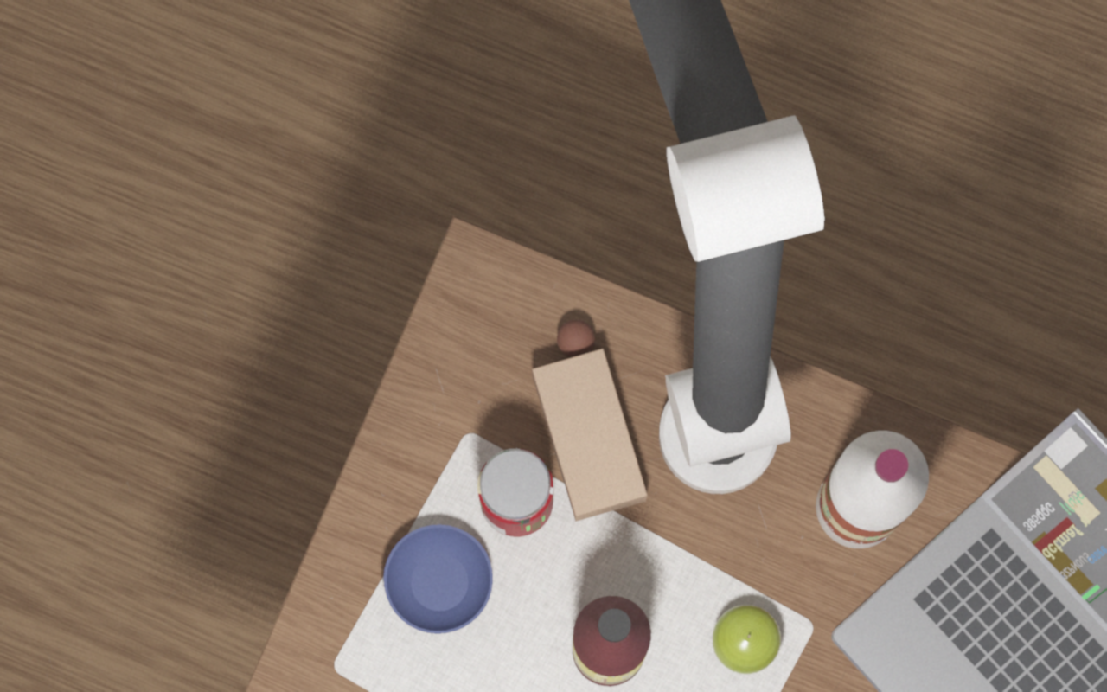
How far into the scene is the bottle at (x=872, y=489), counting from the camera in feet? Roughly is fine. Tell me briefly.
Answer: Close to 9 ft.
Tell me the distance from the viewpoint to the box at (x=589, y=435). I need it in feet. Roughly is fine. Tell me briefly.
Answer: 10 ft, roughly.
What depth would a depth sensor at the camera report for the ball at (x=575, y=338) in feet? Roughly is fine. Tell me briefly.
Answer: Roughly 10 ft.
